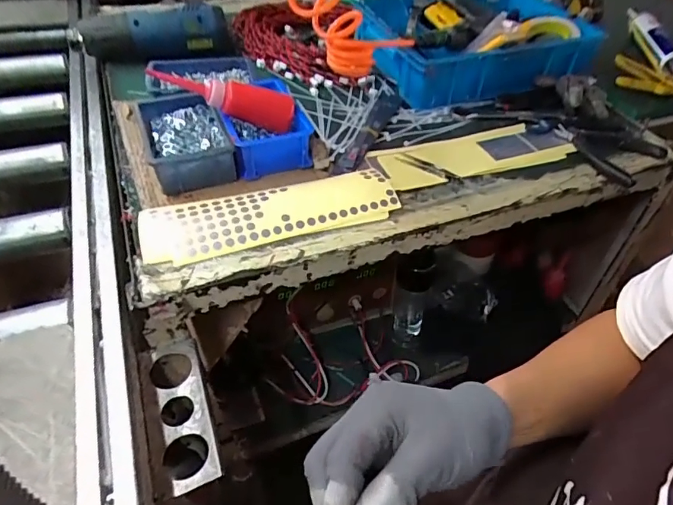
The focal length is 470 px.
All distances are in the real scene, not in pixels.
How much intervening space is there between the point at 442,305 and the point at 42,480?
0.71m

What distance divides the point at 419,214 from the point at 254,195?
0.20 m

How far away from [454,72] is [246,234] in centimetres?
45.1

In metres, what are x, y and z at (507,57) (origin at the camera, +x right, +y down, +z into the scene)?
(0.277, -0.316, 0.742)

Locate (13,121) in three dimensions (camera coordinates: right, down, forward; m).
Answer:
(-0.500, -0.204, 0.787)

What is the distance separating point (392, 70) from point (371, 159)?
0.23m

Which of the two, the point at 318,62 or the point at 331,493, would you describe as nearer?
the point at 331,493

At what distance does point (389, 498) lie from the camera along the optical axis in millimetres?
249

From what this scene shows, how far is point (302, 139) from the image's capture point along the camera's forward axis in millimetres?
592

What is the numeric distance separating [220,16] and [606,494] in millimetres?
851

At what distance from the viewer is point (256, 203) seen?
21.51 inches

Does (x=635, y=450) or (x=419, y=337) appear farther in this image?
(x=419, y=337)

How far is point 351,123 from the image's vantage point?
2.351ft

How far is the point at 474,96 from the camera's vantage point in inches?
30.84

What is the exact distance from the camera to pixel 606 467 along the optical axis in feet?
0.78

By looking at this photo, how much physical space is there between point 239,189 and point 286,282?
0.13 metres

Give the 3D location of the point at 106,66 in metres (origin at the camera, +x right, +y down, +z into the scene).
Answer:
(-0.371, -0.303, 0.809)

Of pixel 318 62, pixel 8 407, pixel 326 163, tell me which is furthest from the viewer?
pixel 318 62

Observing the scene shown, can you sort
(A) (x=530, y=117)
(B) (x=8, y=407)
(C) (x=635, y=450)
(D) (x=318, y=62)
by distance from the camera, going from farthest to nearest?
(D) (x=318, y=62) → (A) (x=530, y=117) → (B) (x=8, y=407) → (C) (x=635, y=450)

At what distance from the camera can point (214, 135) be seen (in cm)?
59.6

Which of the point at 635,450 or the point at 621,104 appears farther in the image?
the point at 621,104

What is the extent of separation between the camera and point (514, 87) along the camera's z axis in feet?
2.63

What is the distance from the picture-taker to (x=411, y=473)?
0.26 metres
